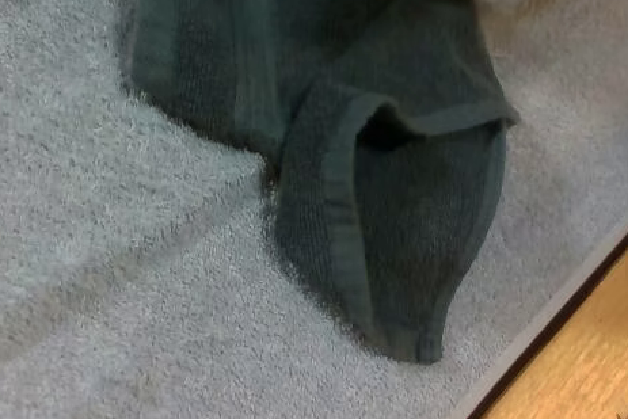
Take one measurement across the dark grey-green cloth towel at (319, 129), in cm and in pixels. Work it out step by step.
Real size ≈ 18.0 cm
Edges: (133, 82), (501, 176)
Apparent size = √((501 − 133)² + (176 − 82)²) = 380 px
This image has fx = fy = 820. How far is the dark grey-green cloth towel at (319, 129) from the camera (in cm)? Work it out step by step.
Distance = focal length × real size ÷ apparent size = 820 × 18.0 ÷ 380 = 38.8 cm
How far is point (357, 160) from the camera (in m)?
0.375
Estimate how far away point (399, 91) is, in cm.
39.2
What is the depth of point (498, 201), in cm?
39.8
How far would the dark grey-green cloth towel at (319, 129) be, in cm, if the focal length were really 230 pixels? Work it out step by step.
Distance = focal length × real size ÷ apparent size = 230 × 18.0 ÷ 380 = 10.9 cm
